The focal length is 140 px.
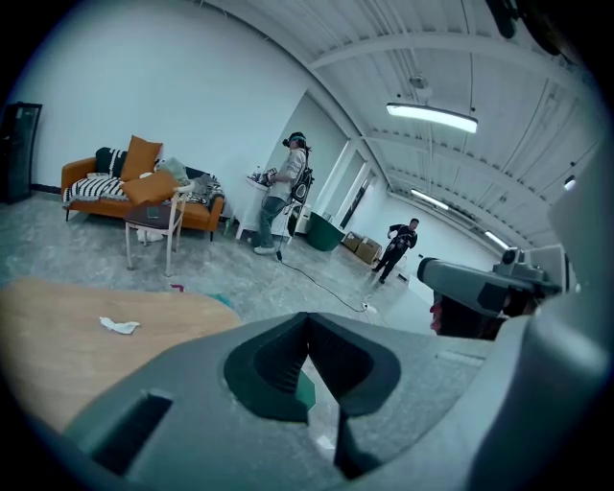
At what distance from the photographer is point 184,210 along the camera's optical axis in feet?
3.711

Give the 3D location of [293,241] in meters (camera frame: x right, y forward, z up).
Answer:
(-0.258, 2.846, -0.033)

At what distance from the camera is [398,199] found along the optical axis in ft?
16.080

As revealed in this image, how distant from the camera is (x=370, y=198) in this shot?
15.255 feet

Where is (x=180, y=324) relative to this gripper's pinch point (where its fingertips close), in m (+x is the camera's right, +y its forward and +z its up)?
(-0.394, 0.215, -0.210)

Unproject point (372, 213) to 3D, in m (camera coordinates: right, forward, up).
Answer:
(2.505, 5.137, 0.986)

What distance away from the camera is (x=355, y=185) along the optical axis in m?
3.875

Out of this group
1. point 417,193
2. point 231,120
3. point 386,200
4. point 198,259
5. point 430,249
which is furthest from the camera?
point 386,200

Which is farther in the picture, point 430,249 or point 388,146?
point 430,249

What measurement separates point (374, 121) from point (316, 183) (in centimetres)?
180.2

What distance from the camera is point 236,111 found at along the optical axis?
4.509 feet

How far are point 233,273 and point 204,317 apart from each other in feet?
3.099

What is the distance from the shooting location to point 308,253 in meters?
2.632

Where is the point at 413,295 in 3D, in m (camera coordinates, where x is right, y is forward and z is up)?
(1.347, 1.502, -0.707)

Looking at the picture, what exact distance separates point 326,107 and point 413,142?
1720mm

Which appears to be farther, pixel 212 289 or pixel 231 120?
pixel 231 120

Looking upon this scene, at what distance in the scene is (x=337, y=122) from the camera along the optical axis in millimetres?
2360

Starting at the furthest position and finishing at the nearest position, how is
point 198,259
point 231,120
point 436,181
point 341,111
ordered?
point 436,181 > point 341,111 > point 231,120 > point 198,259

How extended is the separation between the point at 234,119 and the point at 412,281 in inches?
138.66

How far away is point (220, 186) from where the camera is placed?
161.5cm

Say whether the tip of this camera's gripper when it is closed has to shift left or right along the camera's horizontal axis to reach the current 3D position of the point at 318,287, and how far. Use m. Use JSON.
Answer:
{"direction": "right", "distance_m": 0.142}

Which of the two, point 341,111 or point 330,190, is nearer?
point 341,111

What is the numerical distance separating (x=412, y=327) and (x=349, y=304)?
0.901m

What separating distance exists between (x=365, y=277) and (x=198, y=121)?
12.430 feet

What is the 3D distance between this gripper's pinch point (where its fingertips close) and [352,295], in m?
2.118

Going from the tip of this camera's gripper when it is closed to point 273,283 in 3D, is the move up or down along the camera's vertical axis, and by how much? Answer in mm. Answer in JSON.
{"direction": "down", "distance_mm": 403}

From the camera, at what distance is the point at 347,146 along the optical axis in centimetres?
294.5
